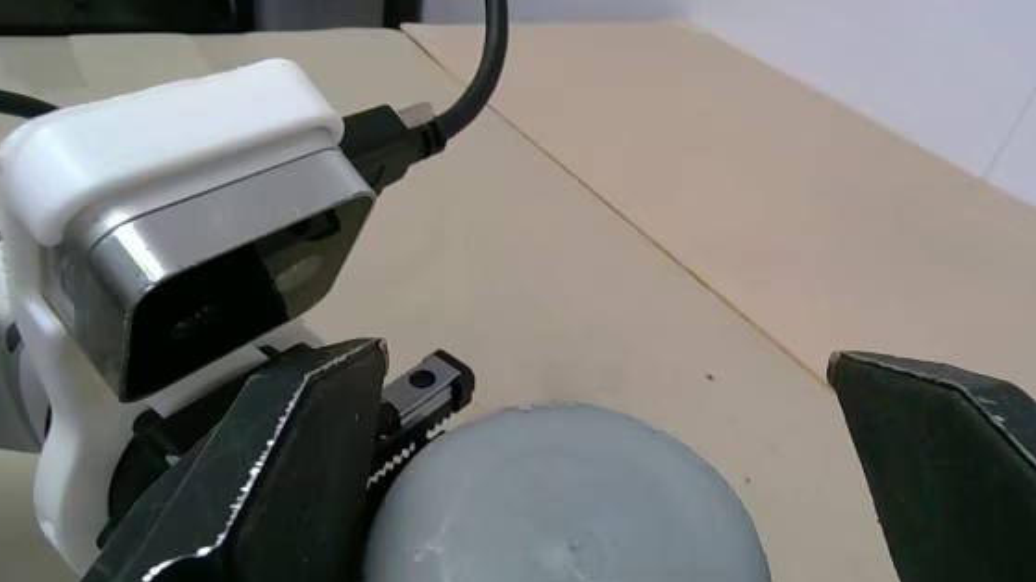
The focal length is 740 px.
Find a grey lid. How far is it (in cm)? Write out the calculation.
Location: (553, 534)
Endpoints: (381, 511), (770, 580)
Apparent span = sqrt((770 - 381)^2 + (580 - 511)^2) = 395 px
Physical span ≈ 4.8 cm
Distance = focal length * physical span / apparent span = 740 * 4.8 / 395 = 9.0 cm
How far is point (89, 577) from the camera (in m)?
0.057
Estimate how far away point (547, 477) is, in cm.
9.0
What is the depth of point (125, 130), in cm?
10.0
